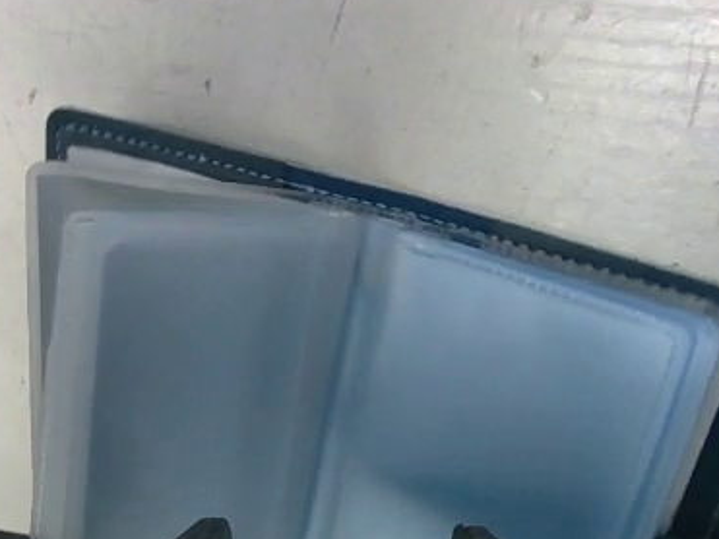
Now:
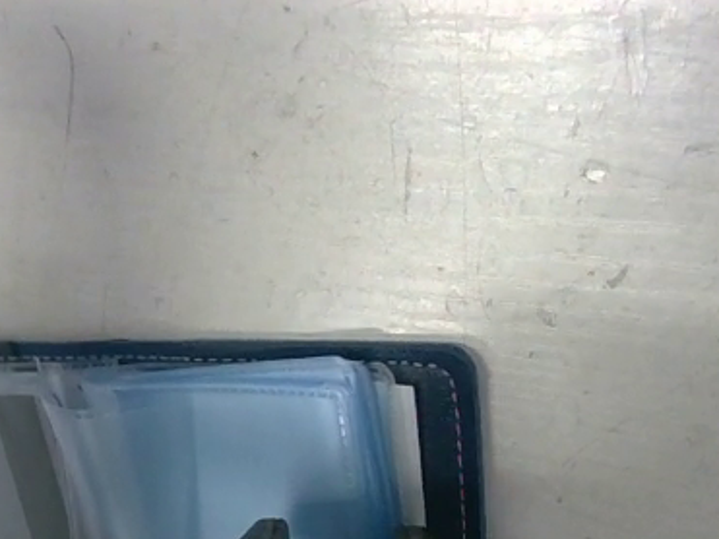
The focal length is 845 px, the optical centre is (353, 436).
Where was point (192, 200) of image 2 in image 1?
[457, 103]
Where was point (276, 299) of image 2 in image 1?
[529, 208]
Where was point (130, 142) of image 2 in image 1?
[400, 42]
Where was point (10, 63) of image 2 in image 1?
out of view
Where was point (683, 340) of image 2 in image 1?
out of view
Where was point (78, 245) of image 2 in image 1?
[321, 144]
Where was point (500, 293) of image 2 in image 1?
out of view
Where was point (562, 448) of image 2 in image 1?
out of view
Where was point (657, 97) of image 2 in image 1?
out of view
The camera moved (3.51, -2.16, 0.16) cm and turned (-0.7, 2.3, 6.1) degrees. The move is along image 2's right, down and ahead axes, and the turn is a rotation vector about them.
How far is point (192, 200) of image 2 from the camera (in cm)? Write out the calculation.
Same point in image 1: (457, 103)
Lens distortion: small
With the camera's turn undone = (457, 103) rotated by (0.7, -2.3, -6.1) degrees = (387, 85)
Parallax in x = 387 - 192 = 195 px
Pixels from centre = 387 - 353 = 34 px
Depth = (focal length × move right - pixels from centre × move ahead) / parallax = (845 × 3.51 - 34 × 0.16) / 195 = (2965.95 - 5.44) / 195 = 2960.51 / 195 = 15.2 cm
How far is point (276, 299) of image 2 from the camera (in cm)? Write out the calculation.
Same point in image 1: (529, 208)
Lens distortion: small
With the camera's turn undone = (529, 208) rotated by (0.7, -2.3, -6.1) degrees = (469, 183)
Parallax in x = 469 - 276 = 193 px
Pixels from centre = 469 - 353 = 116 px
Depth = (focal length × move right - pixels from centre × move ahead) / parallax = (845 × 3.51 - 116 × 0.16) / 193 = (2965.95 - 18.56) / 193 = 2947.39 / 193 = 15.3 cm
